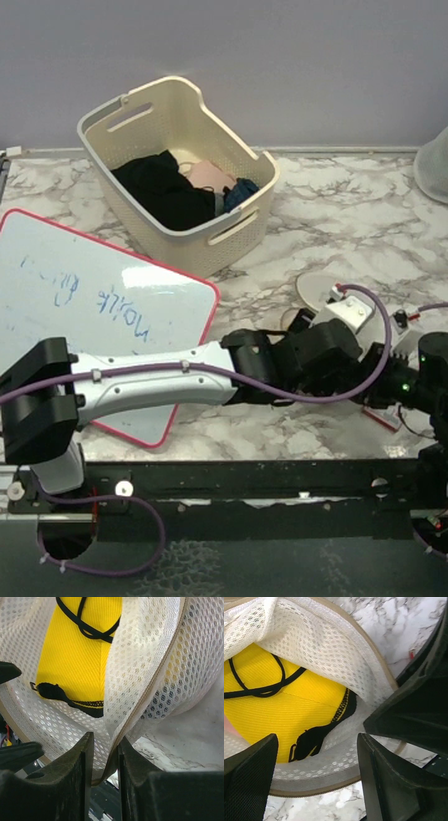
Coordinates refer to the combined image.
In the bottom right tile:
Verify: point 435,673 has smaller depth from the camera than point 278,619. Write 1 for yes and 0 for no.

1

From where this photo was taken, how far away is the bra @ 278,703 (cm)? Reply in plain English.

Estimated at 19.0 cm.

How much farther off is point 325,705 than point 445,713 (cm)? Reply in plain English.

By about 6.0 cm.

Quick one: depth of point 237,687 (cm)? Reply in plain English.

It's 18.5 cm away.

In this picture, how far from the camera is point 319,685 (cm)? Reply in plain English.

Roughly 19.5 cm.

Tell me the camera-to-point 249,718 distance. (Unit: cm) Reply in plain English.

Point 249,718 sits about 18.0 cm away.

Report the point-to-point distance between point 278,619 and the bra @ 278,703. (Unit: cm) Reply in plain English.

I'd say 6.9 cm.

